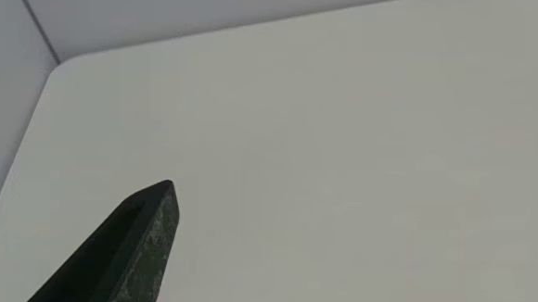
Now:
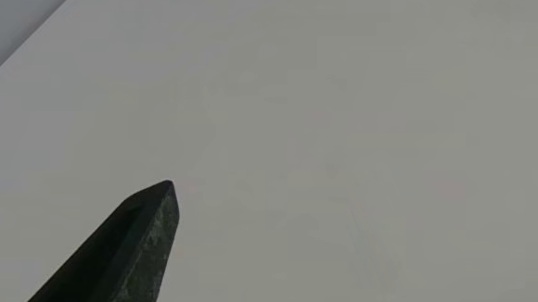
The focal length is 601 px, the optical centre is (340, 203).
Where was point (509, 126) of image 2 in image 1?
[475, 271]
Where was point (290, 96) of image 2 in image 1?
[257, 264]
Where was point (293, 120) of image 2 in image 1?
[264, 299]
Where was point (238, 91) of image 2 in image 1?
[205, 265]
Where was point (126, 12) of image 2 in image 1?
[78, 162]
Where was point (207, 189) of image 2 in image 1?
out of view
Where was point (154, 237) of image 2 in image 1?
on the gripper
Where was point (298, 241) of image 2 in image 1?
out of view
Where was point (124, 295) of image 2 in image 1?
on the gripper
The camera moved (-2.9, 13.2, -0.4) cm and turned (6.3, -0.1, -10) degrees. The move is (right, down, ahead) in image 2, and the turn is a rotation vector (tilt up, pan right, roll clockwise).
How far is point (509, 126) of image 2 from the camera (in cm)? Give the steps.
Same point in image 1: (475, 271)
Lens distortion: small
Corrected for the turn = (475, 271) rotated by (-6.3, 0.1, 10) degrees = (459, 362)
Parallax in y = 362 - 126 = 236 px
Pixels from centre = 362 - 203 = 159 px
Depth = (focal length * move down - pixels from centre * move ahead) / parallax = (601 * 13.2 - 159 * (-0.4)) / 236 = (7933.2 - (-63.6)) / 236 = 7996.8 / 236 = 33.9 cm
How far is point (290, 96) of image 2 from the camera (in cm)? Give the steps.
Same point in image 1: (257, 264)
Lens distortion: small
Corrected for the turn = (257, 264) rotated by (-6.3, 0.1, 10) degrees = (241, 316)
Parallax in y = 316 - 96 = 220 px
Pixels from centre = 316 - 203 = 113 px
Depth = (focal length * move down - pixels from centre * move ahead) / parallax = (601 * 13.2 - 113 * (-0.4)) / 220 = (7933.2 - (-45.2)) / 220 = 7978.4 / 220 = 36.3 cm
